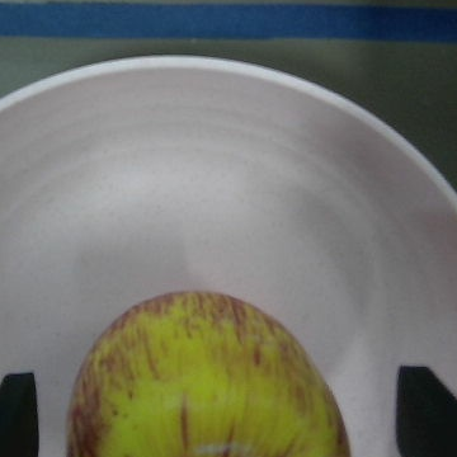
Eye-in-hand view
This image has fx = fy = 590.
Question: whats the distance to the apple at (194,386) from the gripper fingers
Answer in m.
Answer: 0.035

